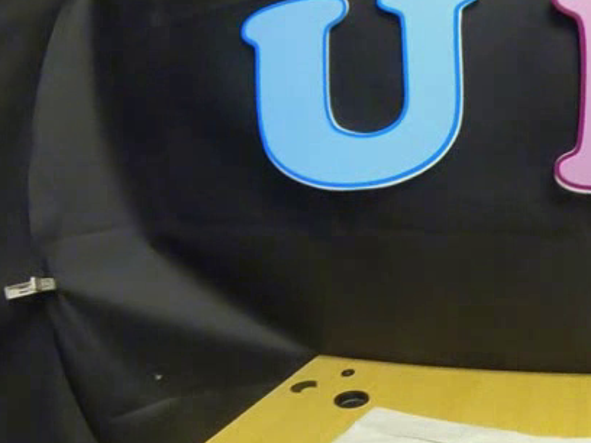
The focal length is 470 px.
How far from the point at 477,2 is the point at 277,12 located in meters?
0.283

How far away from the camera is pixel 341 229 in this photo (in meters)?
0.667

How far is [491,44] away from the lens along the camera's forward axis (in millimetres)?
489

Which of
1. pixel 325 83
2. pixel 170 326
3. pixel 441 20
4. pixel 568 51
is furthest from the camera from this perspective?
pixel 170 326

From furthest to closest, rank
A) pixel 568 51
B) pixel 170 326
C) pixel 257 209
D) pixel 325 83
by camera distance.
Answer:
pixel 170 326
pixel 257 209
pixel 325 83
pixel 568 51

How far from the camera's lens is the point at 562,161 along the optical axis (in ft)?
1.546

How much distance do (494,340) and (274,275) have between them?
0.374m

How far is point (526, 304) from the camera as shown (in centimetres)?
56.1

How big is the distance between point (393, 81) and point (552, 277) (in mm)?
358

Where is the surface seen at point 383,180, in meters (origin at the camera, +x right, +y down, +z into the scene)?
(0.112, -0.060, 0.594)

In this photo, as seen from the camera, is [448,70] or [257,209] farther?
[257,209]

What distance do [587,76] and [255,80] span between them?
0.449m

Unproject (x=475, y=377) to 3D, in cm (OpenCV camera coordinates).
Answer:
(26.8, 27.7, 64.2)

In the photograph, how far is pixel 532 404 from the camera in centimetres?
52.1

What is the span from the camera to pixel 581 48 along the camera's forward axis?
0.431m

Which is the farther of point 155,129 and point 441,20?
point 155,129

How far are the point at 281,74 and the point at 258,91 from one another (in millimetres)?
46

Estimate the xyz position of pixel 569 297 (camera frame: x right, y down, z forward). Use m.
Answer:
(0.357, 0.113, 0.522)

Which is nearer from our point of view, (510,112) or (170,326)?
(510,112)

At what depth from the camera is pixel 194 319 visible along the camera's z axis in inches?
33.64

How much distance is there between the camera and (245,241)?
765 mm

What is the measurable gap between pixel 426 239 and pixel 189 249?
17.26 inches

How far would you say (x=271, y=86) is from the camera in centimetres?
64.4
